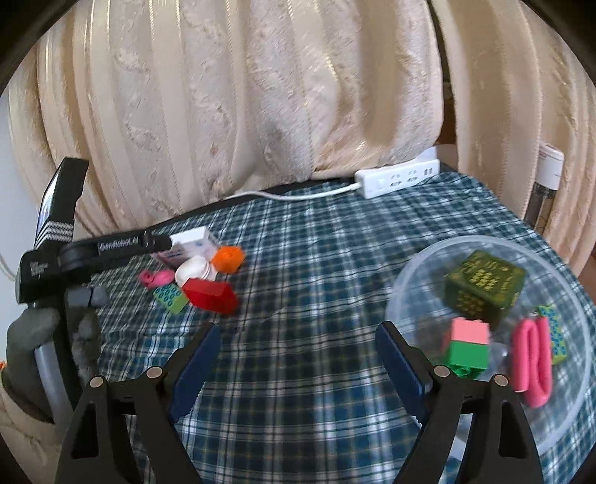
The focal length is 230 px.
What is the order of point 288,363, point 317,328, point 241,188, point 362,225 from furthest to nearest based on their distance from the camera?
point 241,188 > point 362,225 > point 317,328 > point 288,363

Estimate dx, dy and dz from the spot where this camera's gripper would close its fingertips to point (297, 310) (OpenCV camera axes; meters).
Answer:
(-0.003, 0.012, 0.096)

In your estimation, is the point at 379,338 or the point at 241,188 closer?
the point at 379,338

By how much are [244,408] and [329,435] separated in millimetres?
72

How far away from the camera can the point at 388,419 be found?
0.128m

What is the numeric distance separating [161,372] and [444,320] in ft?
0.702

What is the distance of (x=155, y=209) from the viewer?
49.4 cm

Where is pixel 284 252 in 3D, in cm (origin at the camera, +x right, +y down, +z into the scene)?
(-2.0, -1.2, 30.2)

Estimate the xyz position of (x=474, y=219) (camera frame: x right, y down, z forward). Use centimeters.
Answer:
(26.4, -6.5, 26.9)

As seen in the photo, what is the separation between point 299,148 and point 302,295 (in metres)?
0.263

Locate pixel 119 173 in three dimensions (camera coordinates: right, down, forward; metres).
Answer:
(-0.431, -0.212, 0.393)

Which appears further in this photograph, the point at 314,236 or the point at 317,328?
the point at 314,236

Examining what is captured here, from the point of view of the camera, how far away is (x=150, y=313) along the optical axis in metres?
0.263

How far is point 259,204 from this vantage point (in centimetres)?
43.9

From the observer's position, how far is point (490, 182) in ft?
1.252

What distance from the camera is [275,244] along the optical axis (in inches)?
12.60

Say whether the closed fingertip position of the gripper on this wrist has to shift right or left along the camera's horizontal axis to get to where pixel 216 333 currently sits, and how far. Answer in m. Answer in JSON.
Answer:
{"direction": "left", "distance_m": 0.041}

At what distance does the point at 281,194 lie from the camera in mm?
448

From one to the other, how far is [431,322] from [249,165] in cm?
40.3

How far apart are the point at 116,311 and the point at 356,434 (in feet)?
1.243

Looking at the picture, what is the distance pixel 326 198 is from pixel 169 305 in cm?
30.5

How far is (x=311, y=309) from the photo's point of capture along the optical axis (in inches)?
8.75

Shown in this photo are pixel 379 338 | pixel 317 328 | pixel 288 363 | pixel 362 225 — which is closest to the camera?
pixel 379 338

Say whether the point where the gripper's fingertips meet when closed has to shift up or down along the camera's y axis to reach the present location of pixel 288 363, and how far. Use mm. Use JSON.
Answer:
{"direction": "down", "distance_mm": 50}

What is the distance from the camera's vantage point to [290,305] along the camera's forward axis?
23.2 cm

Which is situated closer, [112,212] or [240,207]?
[240,207]

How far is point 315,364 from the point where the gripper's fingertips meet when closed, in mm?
69
